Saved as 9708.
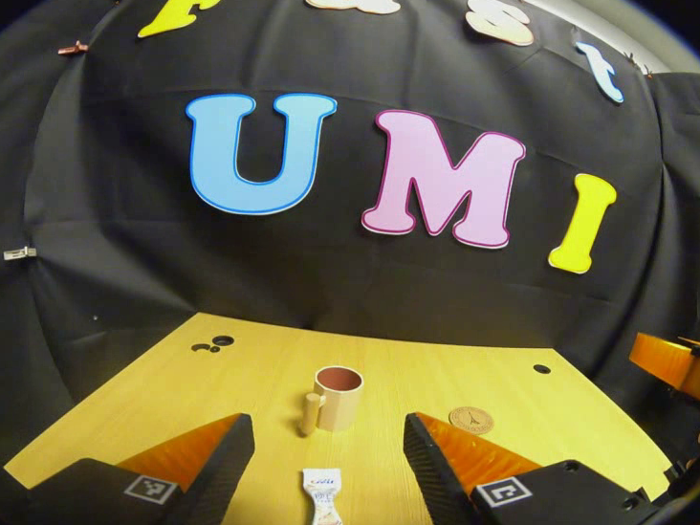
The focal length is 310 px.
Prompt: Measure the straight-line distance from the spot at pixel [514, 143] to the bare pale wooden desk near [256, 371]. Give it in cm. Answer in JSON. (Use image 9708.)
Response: {"value_cm": 79.3}

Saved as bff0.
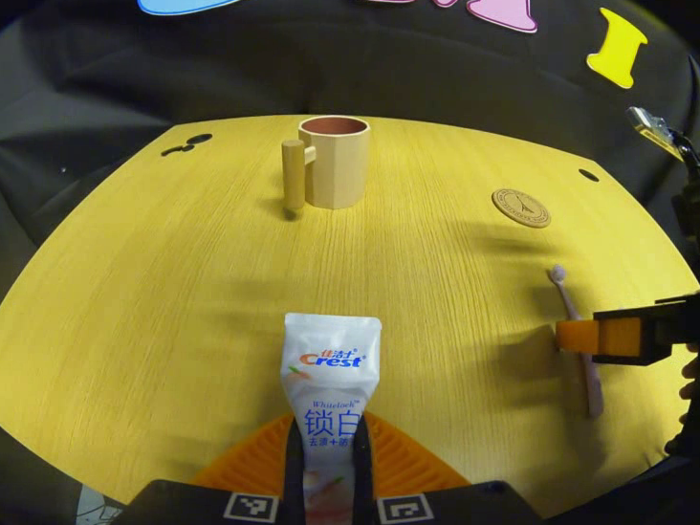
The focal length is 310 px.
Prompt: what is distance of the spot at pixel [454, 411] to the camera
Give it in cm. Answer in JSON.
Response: {"value_cm": 17.9}

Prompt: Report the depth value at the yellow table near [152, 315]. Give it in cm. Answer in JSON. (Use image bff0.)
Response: {"value_cm": 22.5}

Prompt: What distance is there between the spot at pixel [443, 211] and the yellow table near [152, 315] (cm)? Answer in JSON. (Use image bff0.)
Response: {"value_cm": 33.7}

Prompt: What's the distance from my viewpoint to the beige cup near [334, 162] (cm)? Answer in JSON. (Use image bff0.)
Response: {"value_cm": 30.4}

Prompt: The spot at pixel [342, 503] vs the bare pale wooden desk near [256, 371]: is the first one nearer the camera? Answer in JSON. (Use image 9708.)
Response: {"value": true}

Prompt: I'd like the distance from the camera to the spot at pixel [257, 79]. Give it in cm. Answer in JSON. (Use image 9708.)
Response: {"value_cm": 53.9}

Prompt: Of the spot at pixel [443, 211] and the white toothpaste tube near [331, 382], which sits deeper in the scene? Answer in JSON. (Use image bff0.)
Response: {"value": "spot at pixel [443, 211]"}

